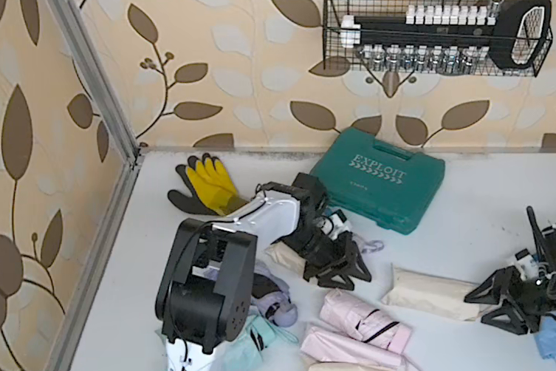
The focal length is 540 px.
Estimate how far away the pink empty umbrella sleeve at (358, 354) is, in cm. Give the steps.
Actual span ~ 20.1 cm
Edge pixels: (300, 340), (416, 368)
Span in the image = sqrt((416 - 300)**2 + (368 - 340)**2) = 119 px
Depth = focal length * actual span / span in the image = 540 * 20.1 / 119 = 91.2 cm
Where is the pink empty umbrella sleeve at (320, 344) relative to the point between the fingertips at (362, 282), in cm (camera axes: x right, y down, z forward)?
-7.0, 8.8, -9.6
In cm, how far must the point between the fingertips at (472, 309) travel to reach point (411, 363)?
14.6
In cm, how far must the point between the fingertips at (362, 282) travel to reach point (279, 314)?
16.5
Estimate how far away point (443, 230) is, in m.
1.098
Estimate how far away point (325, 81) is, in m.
1.114
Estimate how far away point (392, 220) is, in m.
1.056
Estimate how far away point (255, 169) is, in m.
1.200
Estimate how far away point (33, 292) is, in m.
0.924
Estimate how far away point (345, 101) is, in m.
1.163
